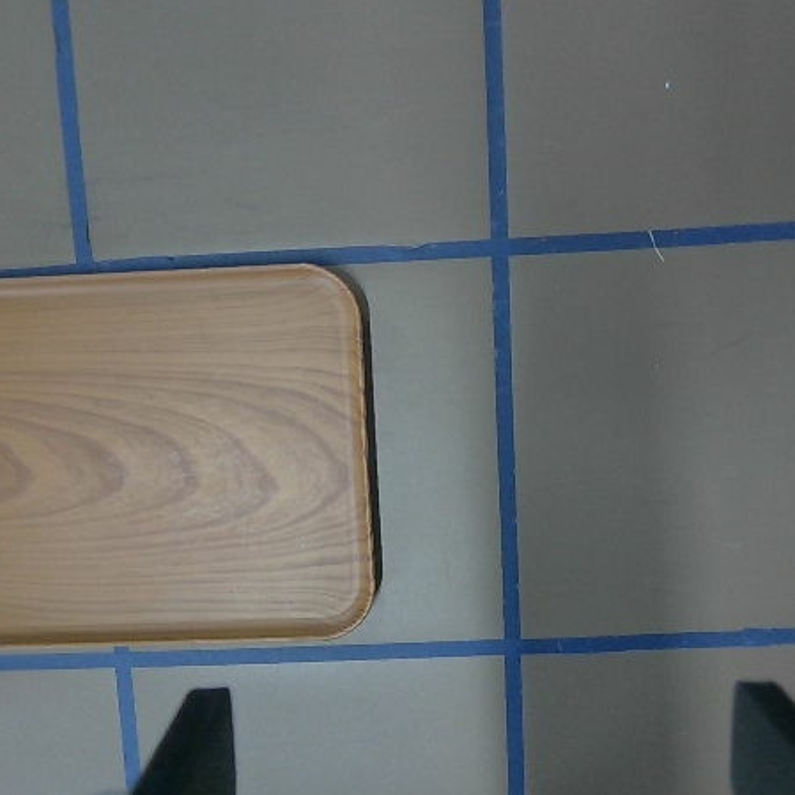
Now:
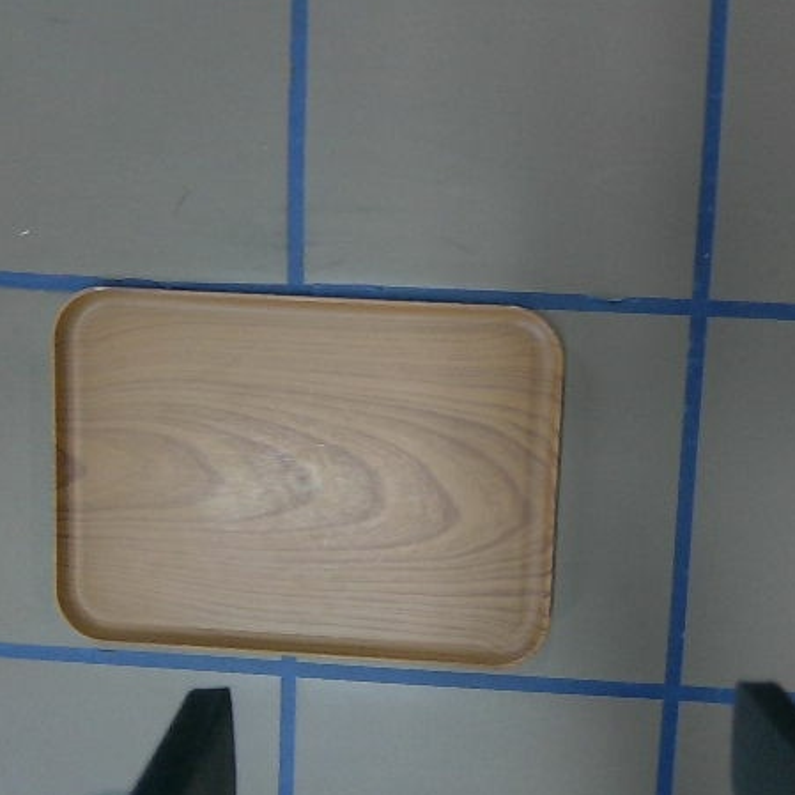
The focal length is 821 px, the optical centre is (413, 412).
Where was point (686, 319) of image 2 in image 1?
[487, 261]
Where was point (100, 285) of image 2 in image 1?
out of view
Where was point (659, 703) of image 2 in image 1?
[501, 659]
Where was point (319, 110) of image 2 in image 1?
[86, 81]
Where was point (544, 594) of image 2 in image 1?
[367, 558]
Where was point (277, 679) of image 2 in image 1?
[111, 671]
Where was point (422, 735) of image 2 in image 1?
[266, 715]
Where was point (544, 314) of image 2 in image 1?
[339, 269]
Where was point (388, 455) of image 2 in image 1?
[197, 431]
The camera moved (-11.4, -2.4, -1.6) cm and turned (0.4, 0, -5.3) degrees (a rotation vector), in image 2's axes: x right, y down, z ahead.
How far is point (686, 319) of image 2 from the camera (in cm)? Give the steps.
Same point in image 1: (487, 261)
Lens distortion: small
Without the rotation = (487, 261) rotated by (-0.4, 0, 5.3) degrees = (500, 274)
Parallax in x = 500 - 686 = -186 px
Pixels from centre = 500 - 413 = 87 px
Depth = (focal length * move right - pixels from centre * move ahead) / parallax = (821 * (-11.4) - 87 * (-1.6)) / (-186) = (-9359.4 - (-139.2)) / (-186) = -9220.2 / (-186) = 49.6 cm
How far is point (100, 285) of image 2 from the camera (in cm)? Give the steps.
Same point in image 1: out of view, so can't triangulate
Depth by eye ≈ 50.4 cm
